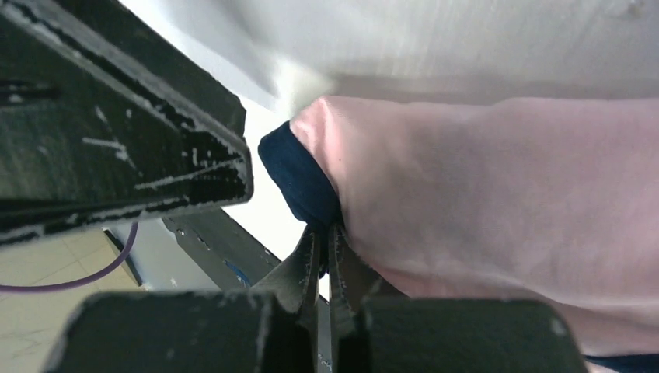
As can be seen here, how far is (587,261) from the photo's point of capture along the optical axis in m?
0.086

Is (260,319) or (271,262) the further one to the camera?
(271,262)

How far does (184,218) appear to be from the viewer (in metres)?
0.307

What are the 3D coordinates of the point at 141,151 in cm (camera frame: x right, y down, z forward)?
(-3.4, -0.6, 6.1)

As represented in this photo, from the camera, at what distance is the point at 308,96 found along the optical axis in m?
0.129

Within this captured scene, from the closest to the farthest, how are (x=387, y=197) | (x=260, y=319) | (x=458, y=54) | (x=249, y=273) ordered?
(x=260, y=319)
(x=458, y=54)
(x=387, y=197)
(x=249, y=273)

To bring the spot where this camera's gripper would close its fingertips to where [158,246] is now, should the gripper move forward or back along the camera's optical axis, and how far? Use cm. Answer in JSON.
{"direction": "forward", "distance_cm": 27.9}

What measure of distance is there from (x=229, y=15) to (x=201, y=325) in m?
0.138

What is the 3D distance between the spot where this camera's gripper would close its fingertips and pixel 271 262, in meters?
0.094

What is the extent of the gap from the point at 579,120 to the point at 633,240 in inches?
1.28

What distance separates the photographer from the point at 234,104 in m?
0.127

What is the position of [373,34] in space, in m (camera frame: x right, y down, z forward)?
(0.014, -0.044, 0.099)

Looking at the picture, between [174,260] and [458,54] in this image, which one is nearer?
[458,54]

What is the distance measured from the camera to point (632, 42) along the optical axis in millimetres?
64

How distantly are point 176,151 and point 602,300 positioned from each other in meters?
0.111

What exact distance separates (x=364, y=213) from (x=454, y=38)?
0.063 meters

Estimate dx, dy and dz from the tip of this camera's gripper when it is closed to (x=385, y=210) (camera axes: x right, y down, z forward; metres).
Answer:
(0.022, -0.008, -0.032)

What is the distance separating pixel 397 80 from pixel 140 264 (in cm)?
63.2

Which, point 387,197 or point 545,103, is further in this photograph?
point 387,197

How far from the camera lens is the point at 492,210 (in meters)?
0.096

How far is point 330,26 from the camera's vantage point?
0.353 feet

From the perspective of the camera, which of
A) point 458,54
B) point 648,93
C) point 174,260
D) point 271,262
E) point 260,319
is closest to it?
point 260,319

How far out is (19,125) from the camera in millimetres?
51

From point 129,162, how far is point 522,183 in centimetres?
9.3

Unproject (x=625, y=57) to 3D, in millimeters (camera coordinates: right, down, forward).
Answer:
(60, -25, 66)

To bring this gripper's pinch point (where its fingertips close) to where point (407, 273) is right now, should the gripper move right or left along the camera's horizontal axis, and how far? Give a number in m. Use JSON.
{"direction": "right", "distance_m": 0.031}

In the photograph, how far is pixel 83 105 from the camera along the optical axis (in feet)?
0.177
